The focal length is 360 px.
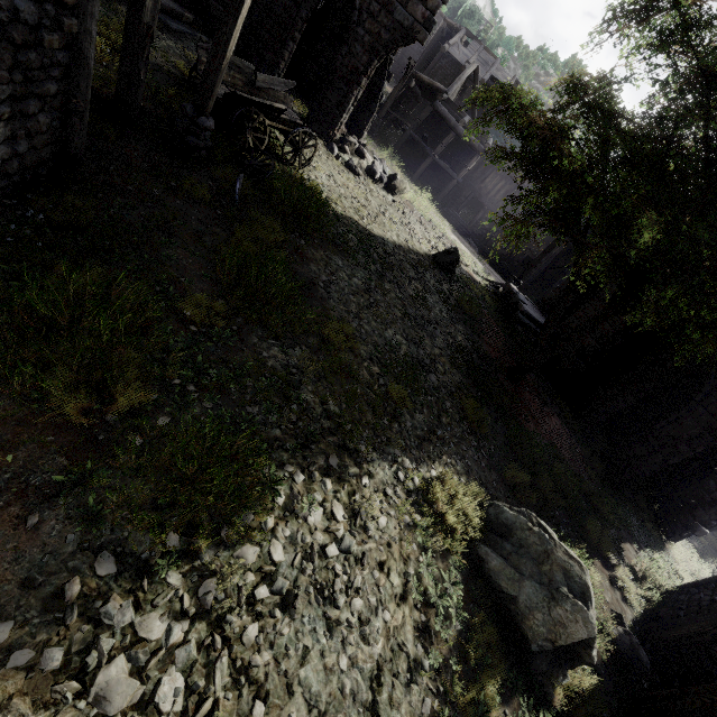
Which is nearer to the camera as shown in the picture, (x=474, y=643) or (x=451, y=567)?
(x=474, y=643)

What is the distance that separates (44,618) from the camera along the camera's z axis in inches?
103

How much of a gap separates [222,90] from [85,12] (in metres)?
5.33

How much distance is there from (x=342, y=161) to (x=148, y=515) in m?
14.7

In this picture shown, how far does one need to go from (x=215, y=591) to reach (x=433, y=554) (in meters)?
3.10

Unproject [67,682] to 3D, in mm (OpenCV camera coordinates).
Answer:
(-1999, 2229, 2480)

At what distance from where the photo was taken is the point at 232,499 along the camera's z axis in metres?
3.44

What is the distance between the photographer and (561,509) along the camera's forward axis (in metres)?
8.59

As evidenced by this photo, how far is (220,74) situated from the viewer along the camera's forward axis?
6.93 meters

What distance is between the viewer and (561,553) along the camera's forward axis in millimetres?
5409

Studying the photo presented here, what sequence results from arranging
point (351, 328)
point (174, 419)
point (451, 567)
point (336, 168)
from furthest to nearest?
point (336, 168), point (351, 328), point (451, 567), point (174, 419)

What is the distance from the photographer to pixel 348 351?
703cm

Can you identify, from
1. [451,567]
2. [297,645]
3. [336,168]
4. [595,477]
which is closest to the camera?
[297,645]

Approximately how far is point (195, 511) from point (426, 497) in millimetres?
3403

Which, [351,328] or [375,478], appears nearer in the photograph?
[375,478]

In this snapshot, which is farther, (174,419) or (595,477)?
(595,477)

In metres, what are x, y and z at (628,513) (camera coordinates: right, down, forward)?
(8.92, 5.09, 11.83)

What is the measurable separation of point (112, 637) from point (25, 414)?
80.5 inches

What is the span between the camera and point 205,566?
11.0 ft

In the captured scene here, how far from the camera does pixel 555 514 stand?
8017mm

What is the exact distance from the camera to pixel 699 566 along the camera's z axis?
527 inches

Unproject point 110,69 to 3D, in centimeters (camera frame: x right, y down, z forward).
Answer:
(-539, -630, 779)

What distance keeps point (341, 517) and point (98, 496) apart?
261 centimetres
